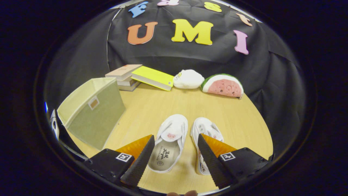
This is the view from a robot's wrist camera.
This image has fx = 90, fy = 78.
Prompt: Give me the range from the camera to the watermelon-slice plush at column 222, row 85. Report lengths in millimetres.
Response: around 456 mm

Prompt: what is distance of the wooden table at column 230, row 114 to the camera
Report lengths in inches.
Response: around 14 in

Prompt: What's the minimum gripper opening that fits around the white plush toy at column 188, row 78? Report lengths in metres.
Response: around 0.20 m

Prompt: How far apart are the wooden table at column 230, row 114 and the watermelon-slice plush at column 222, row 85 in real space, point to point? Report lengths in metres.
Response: around 0.20 m

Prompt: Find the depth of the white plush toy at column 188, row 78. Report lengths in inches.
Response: around 20 in

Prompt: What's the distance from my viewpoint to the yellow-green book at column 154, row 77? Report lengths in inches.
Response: around 20 in

